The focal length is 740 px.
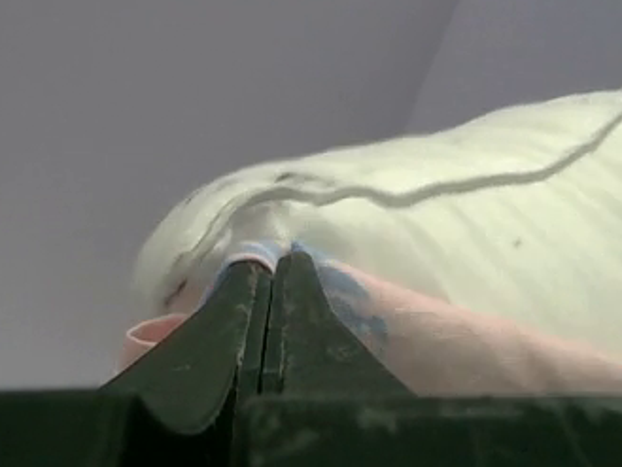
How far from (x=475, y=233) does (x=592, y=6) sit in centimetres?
73.0

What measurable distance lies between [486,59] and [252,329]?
2.938 feet

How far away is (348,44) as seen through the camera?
85.7cm

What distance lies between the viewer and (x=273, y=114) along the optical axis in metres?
0.845

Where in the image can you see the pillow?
(494, 216)

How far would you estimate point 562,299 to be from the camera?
0.226 metres

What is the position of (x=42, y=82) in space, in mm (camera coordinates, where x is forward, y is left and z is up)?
(654, 241, 136)

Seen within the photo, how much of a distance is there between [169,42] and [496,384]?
599 mm

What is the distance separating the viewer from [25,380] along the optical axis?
851mm

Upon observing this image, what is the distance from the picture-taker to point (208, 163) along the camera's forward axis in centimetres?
82.7

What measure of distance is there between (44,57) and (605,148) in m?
0.507

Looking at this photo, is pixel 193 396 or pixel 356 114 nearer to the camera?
pixel 193 396

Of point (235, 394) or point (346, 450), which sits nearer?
point (346, 450)

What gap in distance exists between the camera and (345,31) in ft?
2.761

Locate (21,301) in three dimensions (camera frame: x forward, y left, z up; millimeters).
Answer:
(784, 305, -71)

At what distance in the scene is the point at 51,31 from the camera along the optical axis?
2.065ft

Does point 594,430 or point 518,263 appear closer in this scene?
point 594,430

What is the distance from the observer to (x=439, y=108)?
0.984 metres
